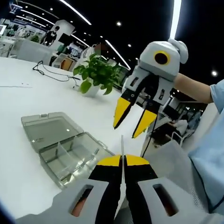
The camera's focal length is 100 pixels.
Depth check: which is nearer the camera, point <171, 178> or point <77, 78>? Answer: It looks like point <171, 178> is nearer.
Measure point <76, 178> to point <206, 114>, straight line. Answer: Roughly 299cm.
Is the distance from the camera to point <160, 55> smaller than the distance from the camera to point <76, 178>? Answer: Yep
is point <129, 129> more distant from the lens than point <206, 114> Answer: Nope
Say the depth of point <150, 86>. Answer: It's 18cm away.
